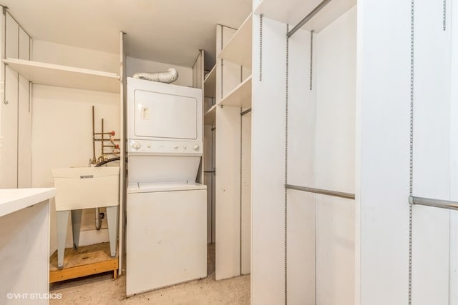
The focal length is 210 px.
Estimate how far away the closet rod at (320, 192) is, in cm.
115.3
